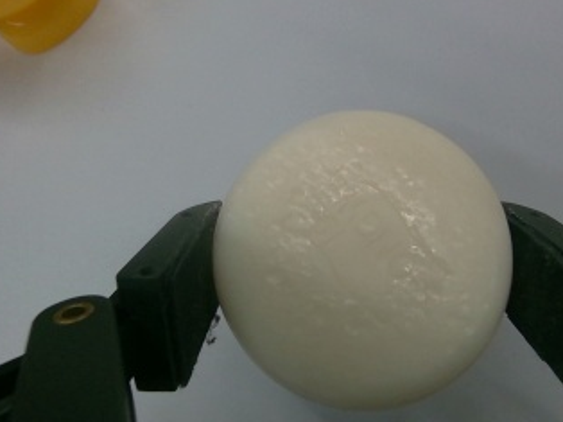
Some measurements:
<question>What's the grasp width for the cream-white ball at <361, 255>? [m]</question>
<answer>approx. 0.06 m</answer>
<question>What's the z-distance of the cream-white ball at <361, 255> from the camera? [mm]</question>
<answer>approx. 77 mm</answer>
